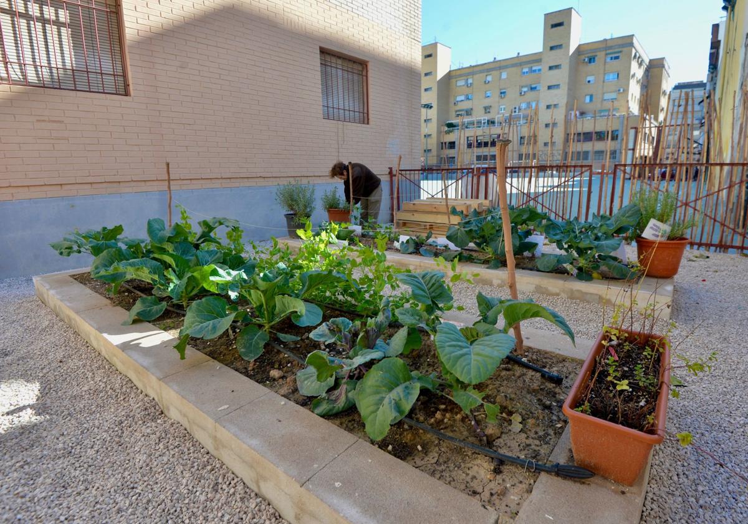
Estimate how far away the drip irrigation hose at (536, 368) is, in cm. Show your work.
Opposite edges: (506, 356), (562, 381)
Real size ≈ 27.5 cm
Size in the image = √((562 − 506)² + (381 − 356)²) = 61 px
Focal length ≈ 410 px
Depth = focal length × real size / size in the image = 410 × 27.5 / 61 = 184.8 cm
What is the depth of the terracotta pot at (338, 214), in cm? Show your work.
Opposite edges: (327, 214), (350, 215)
Real size ≈ 37.9 cm
Size in the image = √((350 − 327)² + (215 − 214)²) = 23 px
Depth = focal length × real size / size in the image = 410 × 37.9 / 23 = 675.6 cm
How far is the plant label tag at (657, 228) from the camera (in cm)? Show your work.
Opposite edges: (645, 227), (668, 237)
Real size ≈ 21.5 cm
Size in the image = √((668 − 645)² + (237 − 227)²) = 25 px
Depth = focal length × real size / size in the image = 410 × 21.5 / 25 = 352.6 cm
